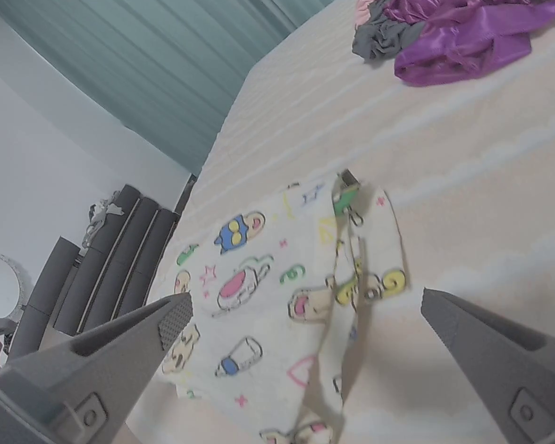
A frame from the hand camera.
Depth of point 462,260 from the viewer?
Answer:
124 mm
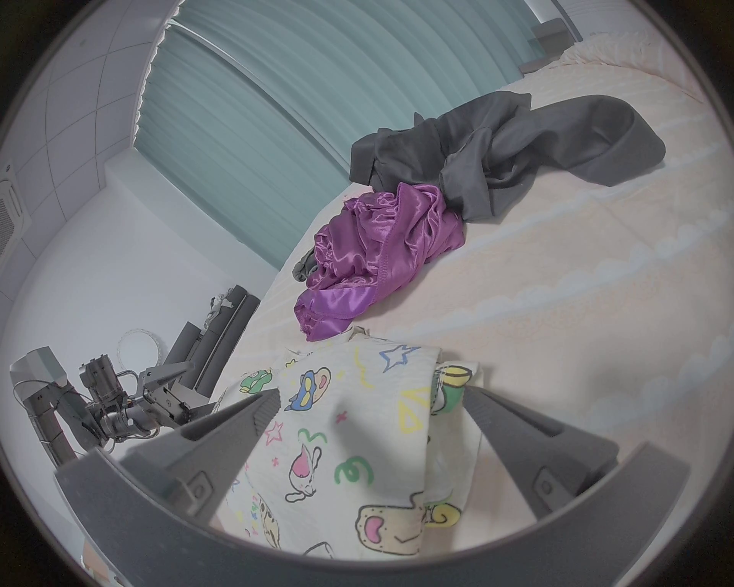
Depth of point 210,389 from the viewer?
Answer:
1440 mm
